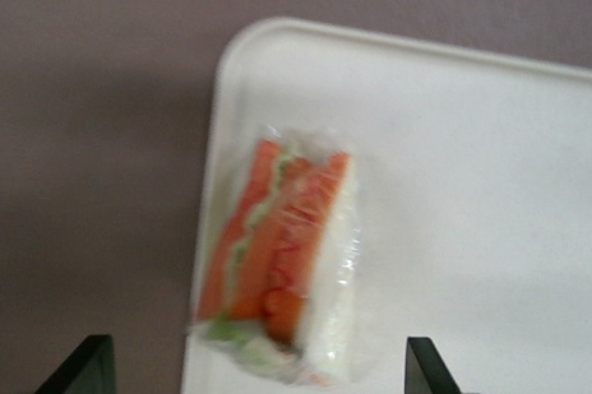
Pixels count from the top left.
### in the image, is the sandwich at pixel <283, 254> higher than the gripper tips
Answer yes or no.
Yes.

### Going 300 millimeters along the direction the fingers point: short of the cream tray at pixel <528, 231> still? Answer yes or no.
No.

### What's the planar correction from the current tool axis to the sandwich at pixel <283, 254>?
4 millimeters right, 5 millimeters up.

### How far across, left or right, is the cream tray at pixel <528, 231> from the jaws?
141 millimeters right.

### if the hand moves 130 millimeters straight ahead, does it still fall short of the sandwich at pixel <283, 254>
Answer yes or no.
No.

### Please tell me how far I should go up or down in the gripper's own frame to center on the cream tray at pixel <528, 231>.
7 millimeters up.

